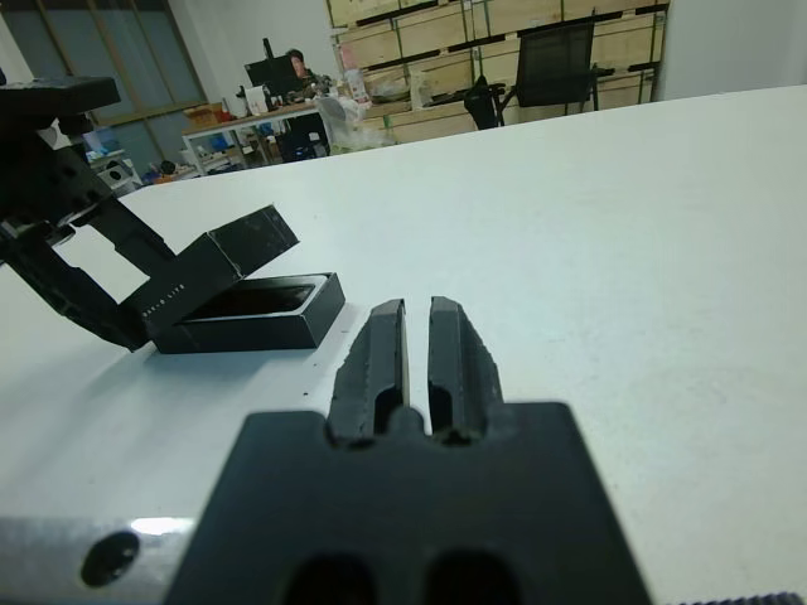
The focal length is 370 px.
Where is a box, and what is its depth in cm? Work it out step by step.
Location: (270, 314)
Edge pixels: (179, 322), (341, 309)
Size in the image = sqrt((341 - 179)**2 + (322 - 309)**2) = 163 px
True size ~ 9.6 cm
Depth = focal length * true size / size in the image = 370 * 9.6 / 163 = 21.8 cm
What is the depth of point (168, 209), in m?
0.605
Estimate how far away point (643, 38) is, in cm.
202.1
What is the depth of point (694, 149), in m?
0.366
